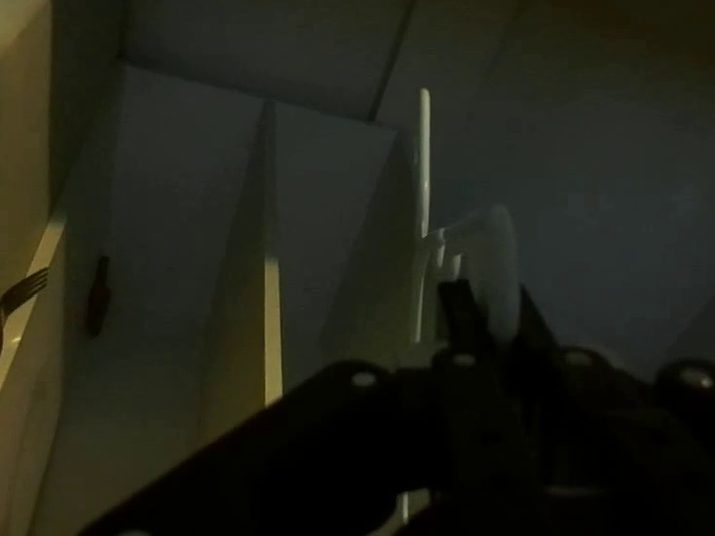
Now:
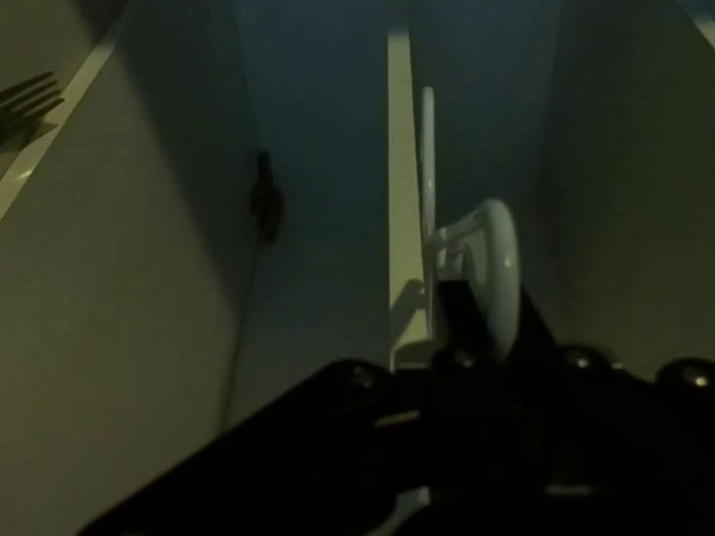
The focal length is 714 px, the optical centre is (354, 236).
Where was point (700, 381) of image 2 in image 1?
on the gripper
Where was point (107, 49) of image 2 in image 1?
[60, 221]
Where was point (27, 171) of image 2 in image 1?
[17, 337]
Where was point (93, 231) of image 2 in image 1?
[28, 365]
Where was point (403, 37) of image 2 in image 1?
[276, 259]
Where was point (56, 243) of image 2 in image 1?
[16, 382]
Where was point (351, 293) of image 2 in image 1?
[161, 395]
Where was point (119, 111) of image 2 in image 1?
[56, 269]
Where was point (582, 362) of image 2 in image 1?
on the gripper
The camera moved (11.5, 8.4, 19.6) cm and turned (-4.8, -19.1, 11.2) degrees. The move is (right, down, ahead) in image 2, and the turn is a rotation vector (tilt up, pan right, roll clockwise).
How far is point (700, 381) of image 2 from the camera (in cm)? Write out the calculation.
Match in image 1: it moves with the camera, so can't triangulate
Estimated depth: about 11.8 cm
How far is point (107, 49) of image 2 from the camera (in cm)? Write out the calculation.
Match in image 1: (60, 221)
Lens distortion: small
With the camera's turn undone = (60, 221) rotated by (4.8, 19.1, -11.2) degrees = (308, 195)
Disparity in x = 308 - 107 = 201 px
Pixels from centre = 308 - 354 = -46 px
Depth = (focal length * move right - pixels from centre * move ahead) / disparity = (714 * 11.5 - (-46) * 19.6) / 201 = (8211 - (-901.6)) / 201 = 9112.6 / 201 = 45.3 cm
